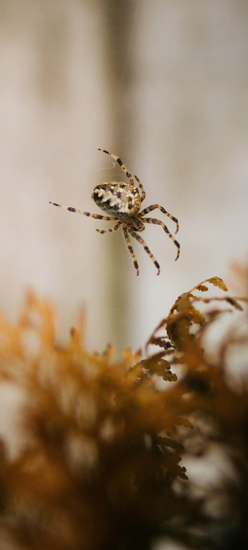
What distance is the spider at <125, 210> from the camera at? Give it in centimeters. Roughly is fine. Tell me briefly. The spider at <125, 210> appears at a camera distance of 6 centimeters.
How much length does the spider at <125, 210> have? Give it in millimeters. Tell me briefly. The true length of the spider at <125, 210>, not its pixel size, is 25 millimeters.
